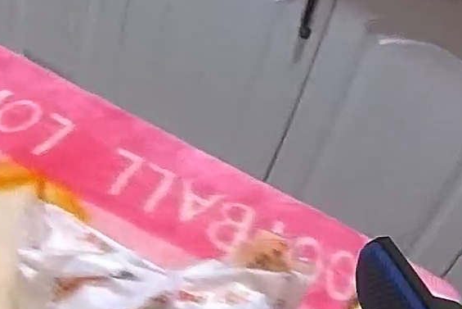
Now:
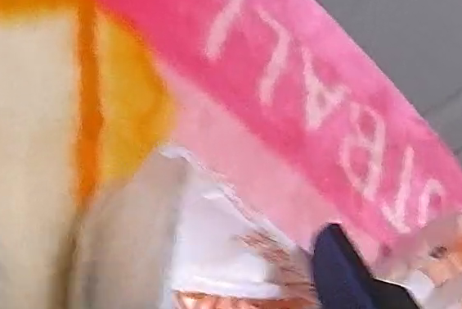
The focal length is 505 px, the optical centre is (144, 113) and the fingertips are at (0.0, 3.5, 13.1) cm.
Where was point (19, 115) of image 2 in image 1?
[6, 226]
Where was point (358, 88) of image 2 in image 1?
[232, 194]
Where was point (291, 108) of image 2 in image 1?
[169, 211]
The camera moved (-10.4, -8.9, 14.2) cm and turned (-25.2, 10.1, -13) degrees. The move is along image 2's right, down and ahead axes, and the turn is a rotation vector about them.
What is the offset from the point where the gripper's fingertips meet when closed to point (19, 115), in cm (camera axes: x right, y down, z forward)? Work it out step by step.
In image 1: (6, 226)
Lens distortion: small
Without the rotation = (6, 226) rotated by (25.2, -10.1, 13) degrees = (-97, -47)
Parallax in y = -47 − 115 = -162 px
Pixels from centre = -47 − 113 = -160 px
Depth = (focal length × move down − pixels from centre × move ahead) / parallax = (505 × (-8.9) − (-160) × 14.2) / (-162) = (-4494.5 − (-2272)) / (-162) = -2222.5 / (-162) = 13.7 cm
Right of the camera = (x − centre x) × depth / focal length = (19 − 144) × 13.7 / 505 = -3.4 cm
Down from the camera = (y − centre y) × depth / focal length = (115 − 113) × 13.7 / 505 = 0.1 cm
From the fingertips = (right, down, depth) − fingertips = (-3.4, 0.1, 13.7) − (0.0, 3.5, 13.1) = (-3.4, -3.4, 0.6) cm
If I closed now, would that point be between the fingertips? no
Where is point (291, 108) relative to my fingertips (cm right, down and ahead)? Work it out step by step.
In image 1: (169, 211)
Lens distortion: small
Without the rotation = (169, 211) rotated by (25.2, -10.1, 13) degrees = (81, -21)
Parallax in x = 81 − 291 = -210 px
Pixels from centre = 81 − 144 = -63 px
Depth = (focal length × move right − pixels from centre × move ahead) / parallax = (505 × (-10.4) − (-63) × 14.2) / (-210) = (-5252 − (-894.6)) / (-210) = -4357.4 / (-210) = 20.7 cm
Right of the camera = (x − centre x) × depth / focal length = (291 − 144) × 20.7 / 505 = 6.0 cm
Down from the camera = (y − centre y) × depth / focal length = (108 − 113) × 20.7 / 505 = -0.2 cm
From the fingertips = (right, down, depth) − fingertips = (6.0, -0.2, 20.7) − (0.0, 3.5, 13.1) = (6.0, -3.7, 7.6) cm
If I closed now, would that point be between the fingertips? no
